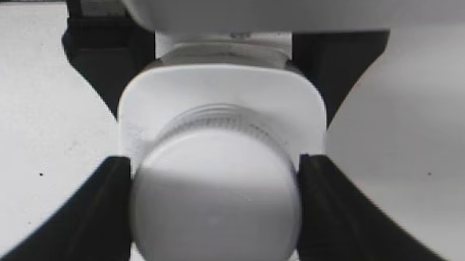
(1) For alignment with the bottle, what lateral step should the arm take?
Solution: Right 1 millimeter.
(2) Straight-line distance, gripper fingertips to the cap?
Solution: ~18 millimeters.
